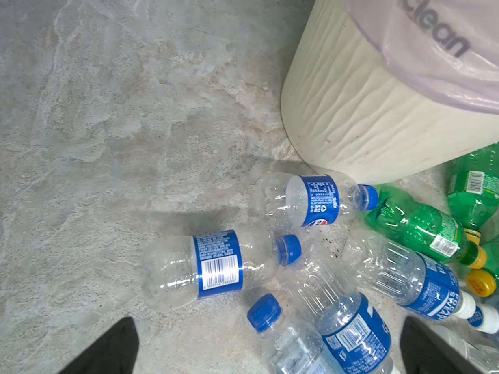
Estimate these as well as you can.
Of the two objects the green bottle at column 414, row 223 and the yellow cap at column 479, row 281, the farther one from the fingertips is the yellow cap.
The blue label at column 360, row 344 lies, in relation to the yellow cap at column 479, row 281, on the left side of it in the image.
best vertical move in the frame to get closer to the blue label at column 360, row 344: down
